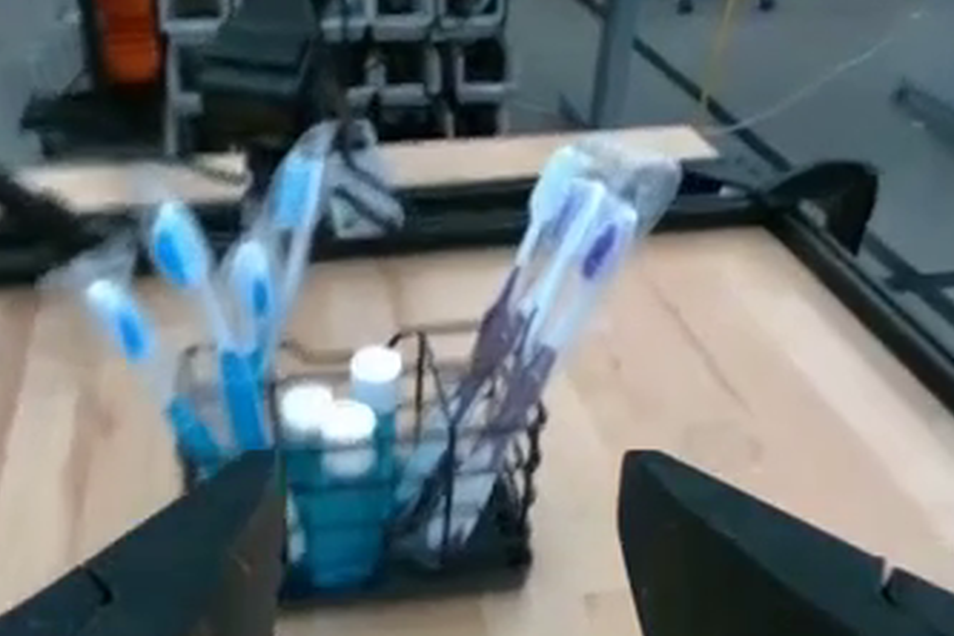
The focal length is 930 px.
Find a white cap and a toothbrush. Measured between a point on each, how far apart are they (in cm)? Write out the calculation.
White cap: at (350, 419), depth ≈ 37.9 cm
Toothbrush: at (179, 247), depth ≈ 32.9 cm
Difference in the image plane ≈ 9.0 cm
Depth difference = 37.9 - 32.9 = 5.0 cm
Distance = sqrt(difference in the image plane^2 + depth difference^2) = sqrt(9.0^2 + 5.0^2) = 10.3 cm
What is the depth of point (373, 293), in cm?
63.0
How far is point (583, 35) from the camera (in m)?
3.433
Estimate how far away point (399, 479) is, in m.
0.397
